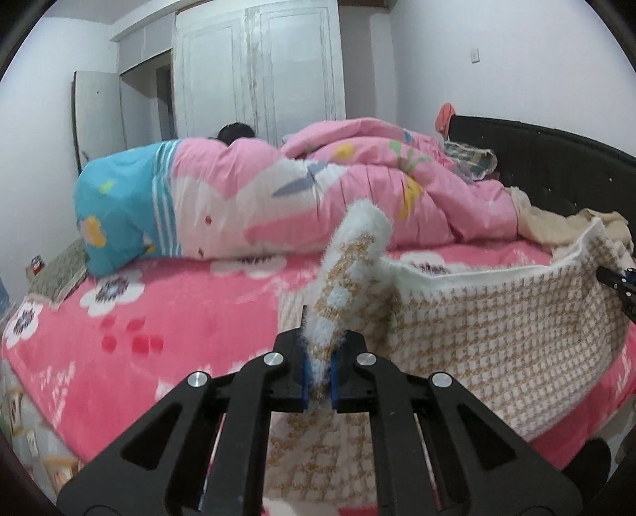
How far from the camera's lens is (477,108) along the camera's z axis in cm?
105.9

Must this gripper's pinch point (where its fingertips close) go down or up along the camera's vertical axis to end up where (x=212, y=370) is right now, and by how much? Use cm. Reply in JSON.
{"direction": "down", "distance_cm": 13.3}

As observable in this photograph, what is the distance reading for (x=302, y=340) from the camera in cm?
9.4

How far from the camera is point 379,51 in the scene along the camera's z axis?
6.758ft

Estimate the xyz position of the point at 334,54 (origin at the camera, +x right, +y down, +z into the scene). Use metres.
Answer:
(0.134, -1.775, 1.642)

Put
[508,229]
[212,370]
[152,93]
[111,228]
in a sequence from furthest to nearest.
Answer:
[152,93] > [508,229] > [111,228] > [212,370]

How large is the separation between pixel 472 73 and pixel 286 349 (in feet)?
5.684

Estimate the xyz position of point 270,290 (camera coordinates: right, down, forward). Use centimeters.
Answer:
(-9.9, 7.5, 47.6)

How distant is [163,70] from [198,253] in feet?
10.992

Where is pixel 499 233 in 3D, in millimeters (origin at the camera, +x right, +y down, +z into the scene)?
(495, -53, 538)

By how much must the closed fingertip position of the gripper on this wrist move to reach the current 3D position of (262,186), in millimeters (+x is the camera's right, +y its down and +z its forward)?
(-119, -172, 354)

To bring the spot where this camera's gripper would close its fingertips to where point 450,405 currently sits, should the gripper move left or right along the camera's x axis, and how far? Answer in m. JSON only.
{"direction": "right", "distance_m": 0.040}

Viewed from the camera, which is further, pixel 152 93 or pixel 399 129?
pixel 152 93

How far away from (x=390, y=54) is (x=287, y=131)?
1670 mm

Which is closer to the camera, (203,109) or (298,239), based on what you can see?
(298,239)

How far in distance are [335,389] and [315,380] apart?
15 millimetres

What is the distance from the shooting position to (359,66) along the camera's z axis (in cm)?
216.5

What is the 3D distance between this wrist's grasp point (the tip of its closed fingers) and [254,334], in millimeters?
271

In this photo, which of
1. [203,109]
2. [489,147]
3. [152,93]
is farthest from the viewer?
[152,93]

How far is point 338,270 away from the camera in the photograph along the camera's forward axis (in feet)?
0.347

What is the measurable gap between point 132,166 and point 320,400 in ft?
2.365

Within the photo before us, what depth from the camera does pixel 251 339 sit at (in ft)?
1.152

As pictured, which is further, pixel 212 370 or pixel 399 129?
pixel 399 129

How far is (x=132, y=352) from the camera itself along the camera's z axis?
0.308m

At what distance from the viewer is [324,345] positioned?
91mm

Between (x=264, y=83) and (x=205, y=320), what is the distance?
2164 millimetres

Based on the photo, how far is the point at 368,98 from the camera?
7.795 feet
